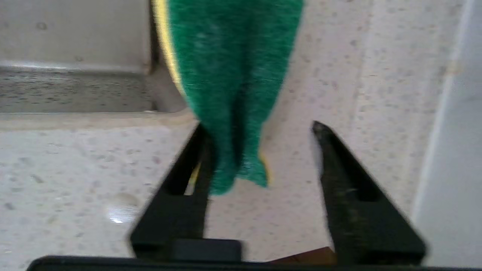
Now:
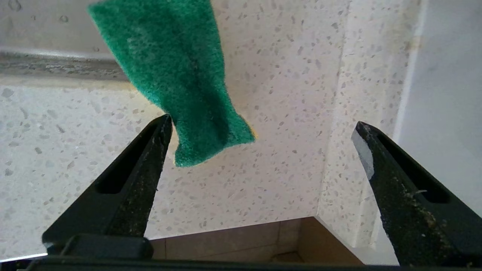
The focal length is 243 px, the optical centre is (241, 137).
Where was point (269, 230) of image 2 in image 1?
hidden
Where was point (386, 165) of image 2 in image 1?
on the gripper
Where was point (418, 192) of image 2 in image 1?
on the gripper
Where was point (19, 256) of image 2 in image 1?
out of view
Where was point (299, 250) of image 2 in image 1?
hidden
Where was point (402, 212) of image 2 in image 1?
on the gripper
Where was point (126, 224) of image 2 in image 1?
on the gripper
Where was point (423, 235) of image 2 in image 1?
on the gripper
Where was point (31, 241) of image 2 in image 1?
out of view
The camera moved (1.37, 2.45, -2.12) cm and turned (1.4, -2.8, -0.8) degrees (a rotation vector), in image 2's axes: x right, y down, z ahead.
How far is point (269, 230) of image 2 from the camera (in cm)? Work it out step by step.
Same point in image 1: hidden, so can't triangulate
Estimated depth ~ 123.1 cm
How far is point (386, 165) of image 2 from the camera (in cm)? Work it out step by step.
Same point in image 1: it moves with the camera, so can't triangulate
Estimated depth ~ 9.5 cm
